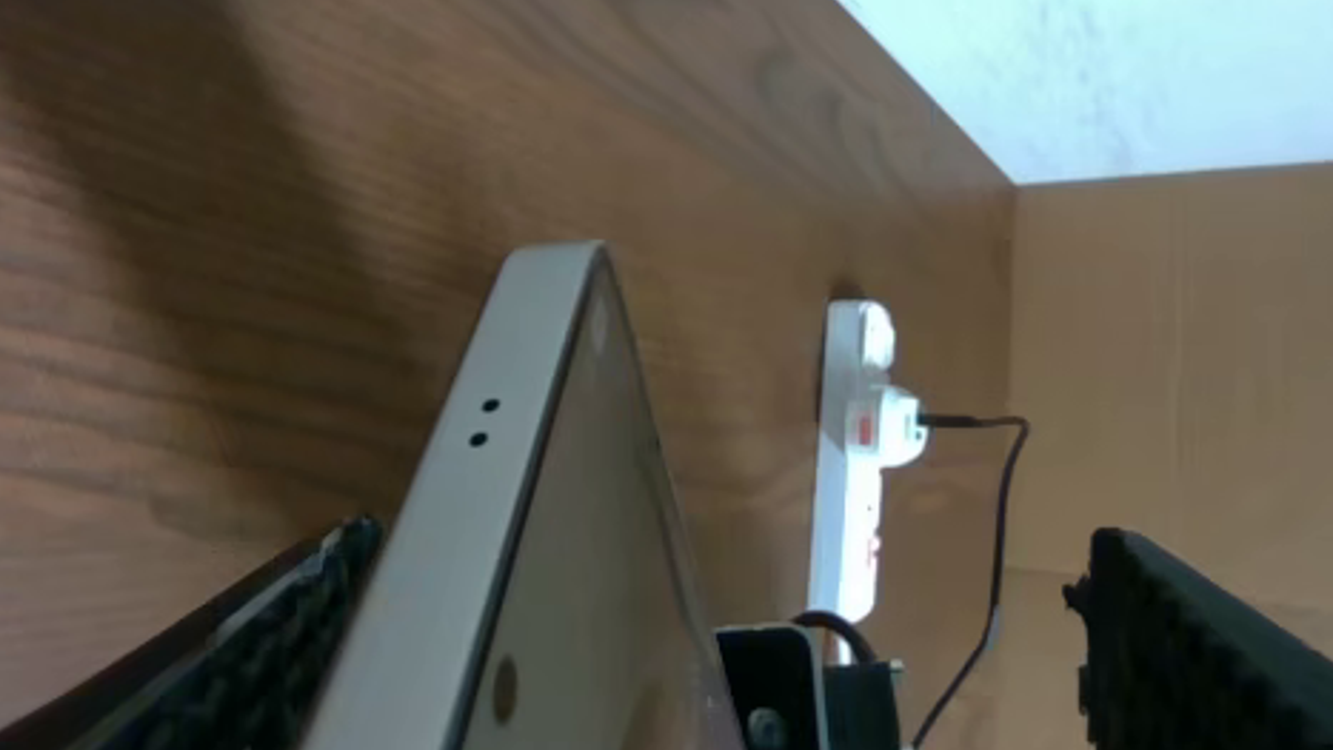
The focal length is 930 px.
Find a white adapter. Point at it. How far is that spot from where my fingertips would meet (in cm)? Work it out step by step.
Where the fingertips would meet: at (750, 580), depth ≈ 9.5 cm
White adapter: at (872, 434), depth ≈ 58.9 cm
Ahead = object depth - fingertip depth = 58.9 - 9.5 = 49.4 cm
Right of the fingertips ≈ 7.2 cm
Down from the fingertips ≈ 8.2 cm
Total distance = sqrt(ahead^2 + right^2 + down^2) = sqrt(49.4^2 + 7.2^2 + 8.2^2) = 50.6 cm
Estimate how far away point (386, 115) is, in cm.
33.2
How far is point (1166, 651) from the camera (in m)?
0.08
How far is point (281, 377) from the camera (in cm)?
29.4
